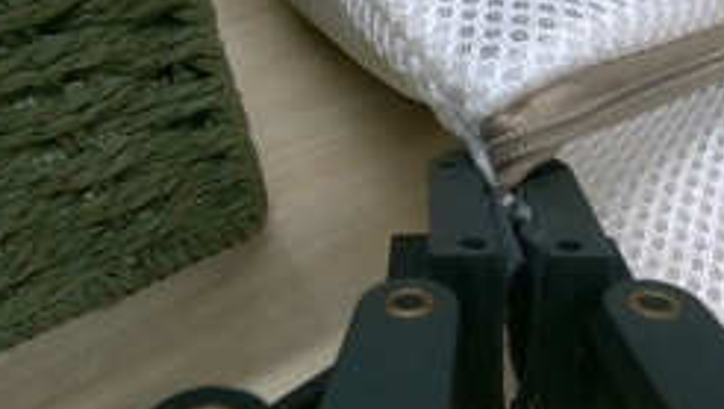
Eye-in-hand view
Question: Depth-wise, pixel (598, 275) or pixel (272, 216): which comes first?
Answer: Pixel (598, 275)

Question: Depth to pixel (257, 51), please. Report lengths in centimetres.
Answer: 21.5 cm

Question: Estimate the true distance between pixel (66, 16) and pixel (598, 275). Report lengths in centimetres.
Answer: 9.1 cm

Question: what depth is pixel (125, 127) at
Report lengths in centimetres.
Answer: 12.8 cm

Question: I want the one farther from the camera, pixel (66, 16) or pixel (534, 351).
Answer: Pixel (66, 16)

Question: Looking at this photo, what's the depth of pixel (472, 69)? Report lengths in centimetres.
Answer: 10.4 cm

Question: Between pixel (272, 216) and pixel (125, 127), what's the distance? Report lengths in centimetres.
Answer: 5.4 cm

